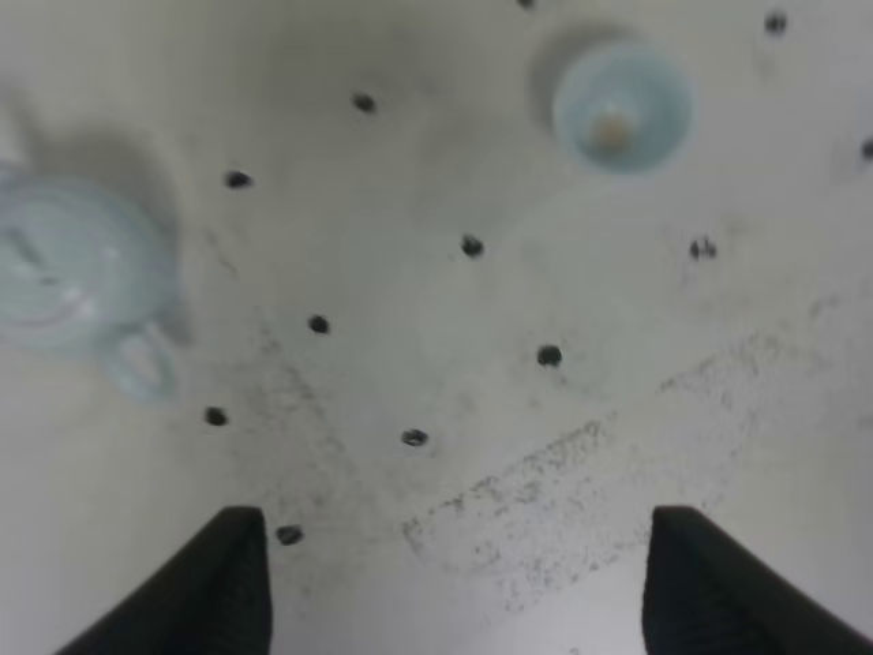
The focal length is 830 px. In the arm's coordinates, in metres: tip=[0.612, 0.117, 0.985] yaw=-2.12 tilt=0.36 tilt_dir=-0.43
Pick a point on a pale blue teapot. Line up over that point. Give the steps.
Pale blue teapot: at (86, 262)
Where the gripper would land: (474, 378)
Error right in the image ≈ -0.143 m
Error up in the image ≈ 0.051 m
Image right, in the arm's axes = (cos(yaw), sin(yaw)) = (cos(-2.12), sin(-2.12)) = (-0.522, -0.853)
Image up, in the arm's axes = (-sin(yaw), cos(yaw)) = (0.853, -0.522)
Move = error right · image right + error up · image up = -0.143 · (-0.522, -0.853) + 0.051 · (0.853, -0.522) = (0.118, 0.095) m
Goal = tip + move = (0.612, 0.117) + (0.118, 0.095) = (0.730, 0.212) m
Distance to move = √(0.118² + 0.095²) = 0.151 m
Lined up before the move (within 0.02 m)? 0.151 ≥ 0.02, so no
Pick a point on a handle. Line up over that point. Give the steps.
Handle: at (146, 388)
Where the gripper would land: (474, 378)
Error right in the image ≈ -0.147 m
Error up in the image ≈ -0.003 m
Image right, in the arm's axes = (cos(yaw), sin(yaw)) = (cos(-2.12), sin(-2.12)) = (-0.522, -0.853)
Image up, in the arm's axes = (-sin(yaw), cos(yaw)) = (0.853, -0.522)
Move = error right · image right + error up · image up = -0.147 · (-0.522, -0.853) + (-0.003) · (0.853, -0.522) = (0.074, 0.127) m
Goal = tip + move = (0.612, 0.117) + (0.074, 0.127) = (0.686, 0.244) m
Distance to move = √(0.074² + 0.127²) = 0.147 m
Lined up before the move (within 0.02 m)? 0.147 ≥ 0.02, so no
